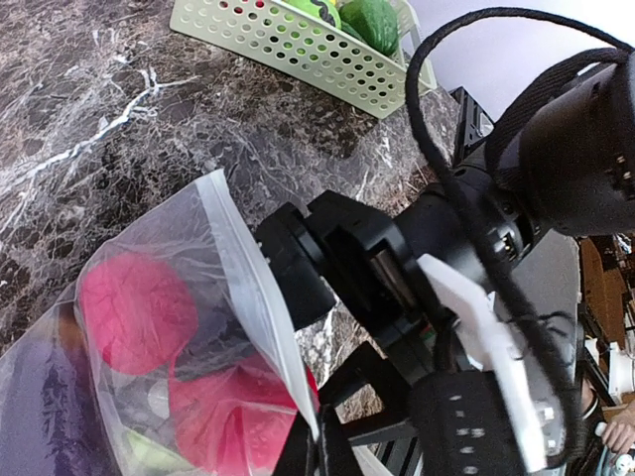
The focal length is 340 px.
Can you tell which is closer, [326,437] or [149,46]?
[326,437]

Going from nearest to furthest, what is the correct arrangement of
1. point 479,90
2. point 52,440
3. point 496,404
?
point 496,404
point 52,440
point 479,90

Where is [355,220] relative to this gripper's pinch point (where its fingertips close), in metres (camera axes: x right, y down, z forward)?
(0.013, -0.060, 0.021)

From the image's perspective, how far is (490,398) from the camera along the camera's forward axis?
67 mm

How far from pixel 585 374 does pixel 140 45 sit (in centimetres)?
96.5

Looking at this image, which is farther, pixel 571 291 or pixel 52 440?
pixel 571 291

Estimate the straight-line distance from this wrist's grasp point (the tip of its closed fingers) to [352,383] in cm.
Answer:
8.9

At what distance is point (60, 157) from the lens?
0.198 metres

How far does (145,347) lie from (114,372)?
31 millimetres

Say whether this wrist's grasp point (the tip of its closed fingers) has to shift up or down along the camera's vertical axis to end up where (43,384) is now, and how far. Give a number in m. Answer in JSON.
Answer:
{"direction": "down", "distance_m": 0.034}

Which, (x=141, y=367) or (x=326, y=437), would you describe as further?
(x=141, y=367)

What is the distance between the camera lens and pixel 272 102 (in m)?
0.315

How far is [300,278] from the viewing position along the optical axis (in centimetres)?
10.4

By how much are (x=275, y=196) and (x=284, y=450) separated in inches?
9.13

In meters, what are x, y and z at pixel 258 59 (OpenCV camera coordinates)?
(-0.052, -0.186, 0.316)

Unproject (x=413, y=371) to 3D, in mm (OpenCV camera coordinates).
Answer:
(41, 53, 124)

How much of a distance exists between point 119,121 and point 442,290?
255mm

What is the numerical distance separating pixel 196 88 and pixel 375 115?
211 mm

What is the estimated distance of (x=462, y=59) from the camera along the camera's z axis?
547mm

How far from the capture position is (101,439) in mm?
154

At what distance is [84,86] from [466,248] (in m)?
0.295

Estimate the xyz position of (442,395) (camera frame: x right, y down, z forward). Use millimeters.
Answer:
(33, 39, 75)

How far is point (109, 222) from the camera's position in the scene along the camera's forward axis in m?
0.207

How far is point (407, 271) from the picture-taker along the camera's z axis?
110 mm

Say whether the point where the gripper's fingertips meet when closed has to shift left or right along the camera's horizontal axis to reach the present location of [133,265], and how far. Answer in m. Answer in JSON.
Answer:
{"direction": "left", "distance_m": 0.095}

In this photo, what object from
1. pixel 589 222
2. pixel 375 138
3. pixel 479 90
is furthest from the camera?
pixel 479 90

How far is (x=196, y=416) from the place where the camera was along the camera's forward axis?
14.2 cm
